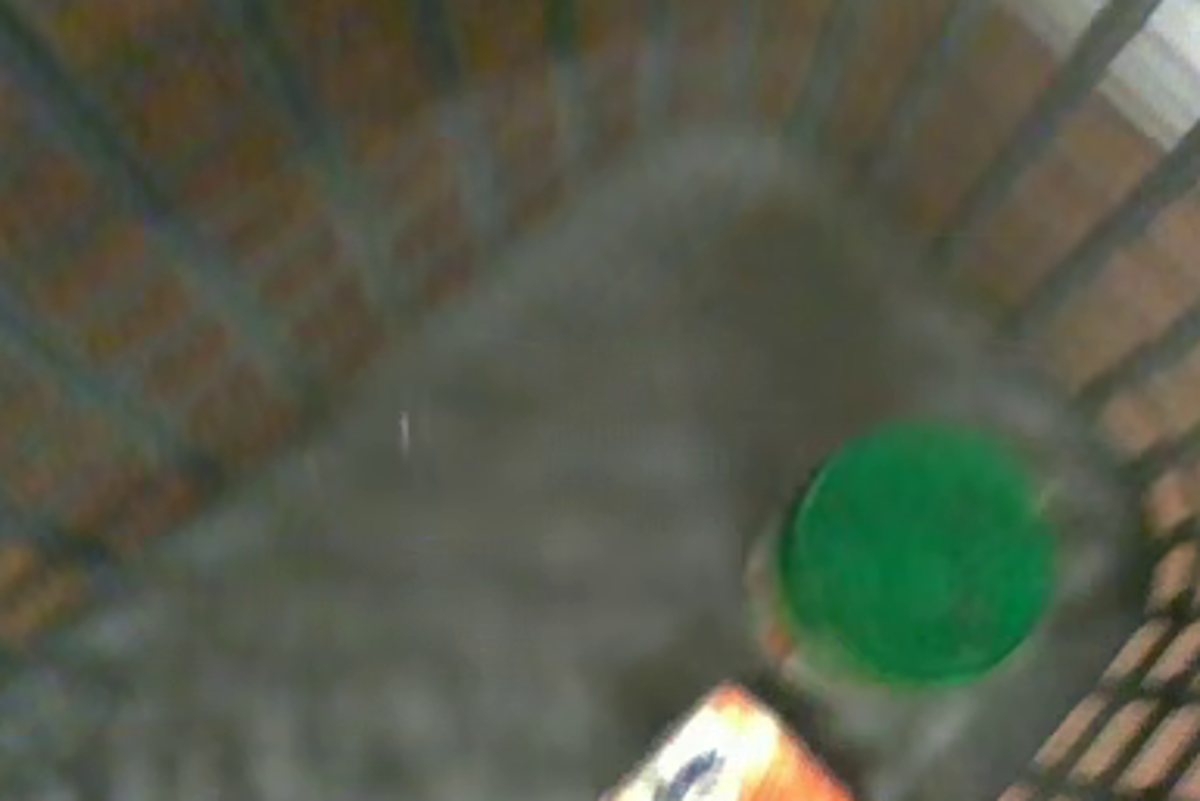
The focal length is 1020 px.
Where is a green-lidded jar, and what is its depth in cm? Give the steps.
Location: (905, 578)
Edge pixels: (903, 422), (903, 693)
Apparent size = 693 - 422 = 271 px
Physical size ~ 6.7 cm
Depth = focal length * physical size / apparent size = 1020 * 6.7 / 271 = 25.2 cm
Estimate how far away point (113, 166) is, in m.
0.190
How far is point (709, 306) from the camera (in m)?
0.347
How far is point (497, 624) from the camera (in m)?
0.316
